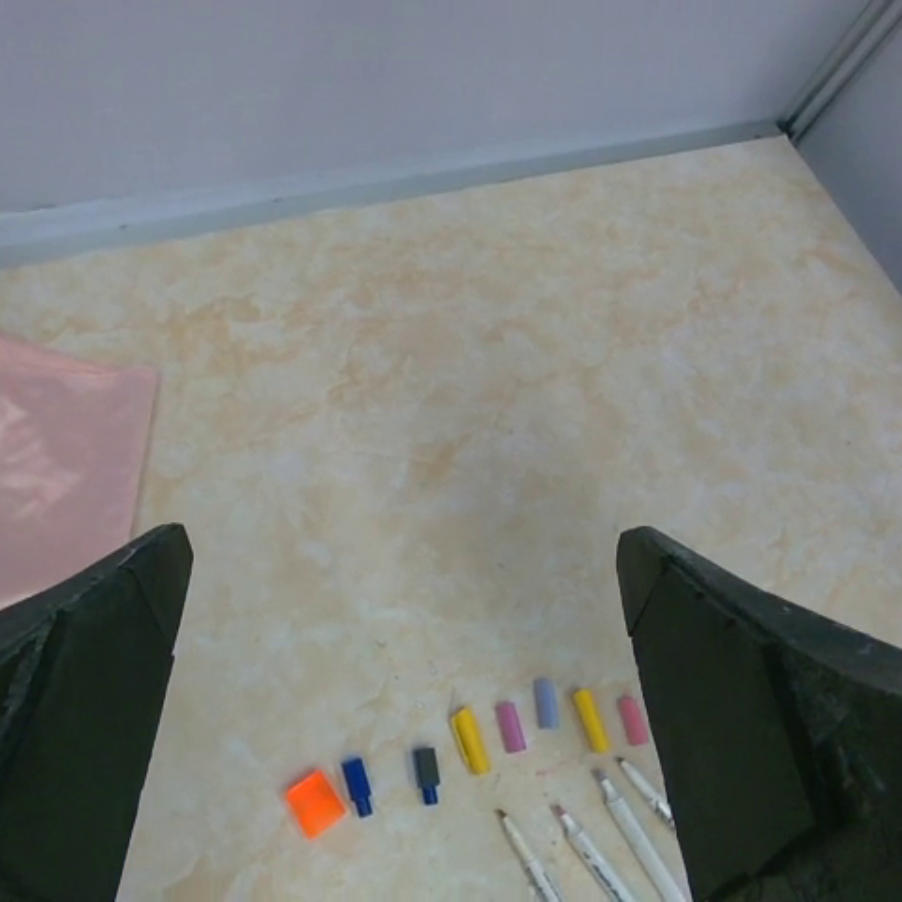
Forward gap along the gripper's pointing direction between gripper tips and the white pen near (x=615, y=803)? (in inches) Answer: Around 2.0 inches forward.
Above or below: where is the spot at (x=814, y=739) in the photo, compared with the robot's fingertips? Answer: The spot at (x=814, y=739) appears below the robot's fingertips in the photo.
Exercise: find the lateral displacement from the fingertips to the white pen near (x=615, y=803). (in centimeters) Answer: Looks like 13.7 centimeters right.
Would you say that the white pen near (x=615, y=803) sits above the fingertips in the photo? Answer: No.
